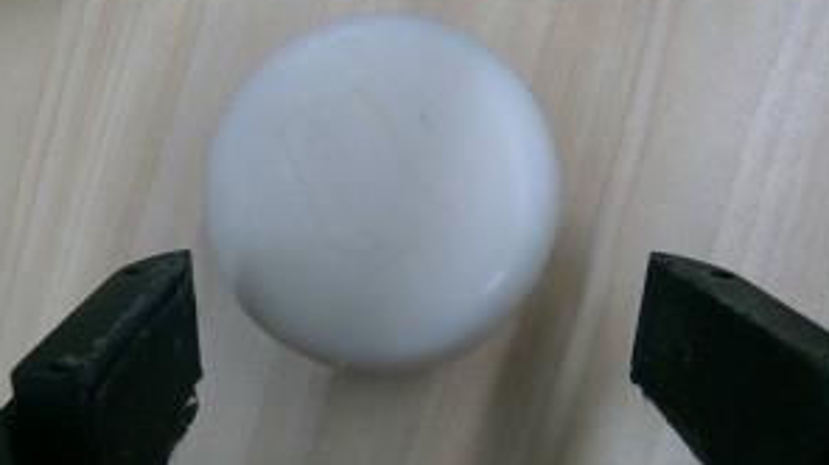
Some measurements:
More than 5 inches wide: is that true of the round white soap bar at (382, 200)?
no

